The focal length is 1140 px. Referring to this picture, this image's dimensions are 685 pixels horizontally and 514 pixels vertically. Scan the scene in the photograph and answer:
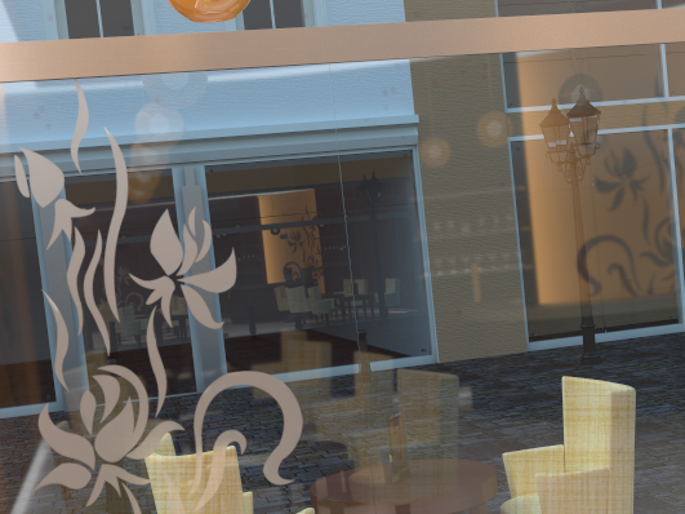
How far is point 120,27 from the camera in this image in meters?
4.46

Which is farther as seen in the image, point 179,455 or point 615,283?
point 615,283

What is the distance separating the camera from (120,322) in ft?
14.6

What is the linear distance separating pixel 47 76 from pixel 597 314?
2406 millimetres

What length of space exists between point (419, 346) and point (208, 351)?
0.86 meters

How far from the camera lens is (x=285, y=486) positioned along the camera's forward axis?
4548mm

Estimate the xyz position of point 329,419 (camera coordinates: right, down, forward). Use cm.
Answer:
(-5, 65, 459)

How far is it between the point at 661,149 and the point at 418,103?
1.09 metres

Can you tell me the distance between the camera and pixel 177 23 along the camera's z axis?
4499 millimetres

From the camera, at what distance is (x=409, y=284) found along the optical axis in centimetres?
466

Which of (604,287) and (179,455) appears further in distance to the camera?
(604,287)

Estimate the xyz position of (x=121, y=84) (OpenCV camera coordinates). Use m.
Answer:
(-0.83, -0.65, 4.45)

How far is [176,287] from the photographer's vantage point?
14.7 ft

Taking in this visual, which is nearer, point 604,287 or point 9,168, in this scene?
point 9,168

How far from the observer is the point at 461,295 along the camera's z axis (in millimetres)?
4702

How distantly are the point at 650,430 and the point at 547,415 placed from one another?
485mm

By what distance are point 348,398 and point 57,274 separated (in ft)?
4.03

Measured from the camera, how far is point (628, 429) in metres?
4.84

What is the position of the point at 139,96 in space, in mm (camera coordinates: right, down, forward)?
(-769, -608, 4464)

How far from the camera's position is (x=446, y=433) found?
15.3 feet

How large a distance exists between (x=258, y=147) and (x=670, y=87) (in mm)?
1794
